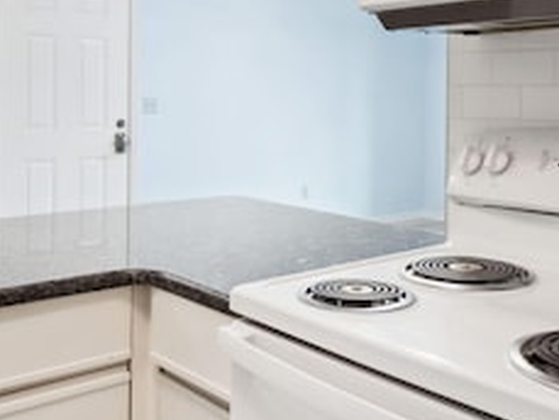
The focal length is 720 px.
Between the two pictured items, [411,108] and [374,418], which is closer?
[374,418]

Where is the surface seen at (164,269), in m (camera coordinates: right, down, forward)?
(-0.22, 0.11, 1.44)

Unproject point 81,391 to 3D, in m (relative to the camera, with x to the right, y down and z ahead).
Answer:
(-0.37, 0.33, 1.45)

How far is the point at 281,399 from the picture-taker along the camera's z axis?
1083 millimetres

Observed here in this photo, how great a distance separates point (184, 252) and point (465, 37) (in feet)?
2.57

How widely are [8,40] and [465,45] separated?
3.42m

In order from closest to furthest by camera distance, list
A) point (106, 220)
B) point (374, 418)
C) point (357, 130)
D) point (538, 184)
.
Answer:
1. point (374, 418)
2. point (538, 184)
3. point (106, 220)
4. point (357, 130)

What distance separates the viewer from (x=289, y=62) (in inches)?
215

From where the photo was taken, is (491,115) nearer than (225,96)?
Yes

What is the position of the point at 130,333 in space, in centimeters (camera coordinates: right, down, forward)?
(-29, 24, 150)

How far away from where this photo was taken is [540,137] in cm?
139

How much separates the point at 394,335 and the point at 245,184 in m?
4.45

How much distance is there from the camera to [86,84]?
14.8ft

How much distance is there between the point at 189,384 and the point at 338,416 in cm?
52

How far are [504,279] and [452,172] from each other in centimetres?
35

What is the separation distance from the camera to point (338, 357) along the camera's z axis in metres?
1.02

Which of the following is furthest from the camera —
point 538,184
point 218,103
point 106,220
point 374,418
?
point 218,103

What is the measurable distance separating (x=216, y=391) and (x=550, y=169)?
0.74 meters

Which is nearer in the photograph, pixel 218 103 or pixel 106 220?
pixel 106 220

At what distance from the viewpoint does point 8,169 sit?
439cm

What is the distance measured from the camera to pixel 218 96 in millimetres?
5112

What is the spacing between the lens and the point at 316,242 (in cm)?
167

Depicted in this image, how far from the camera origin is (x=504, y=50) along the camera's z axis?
1.50 meters
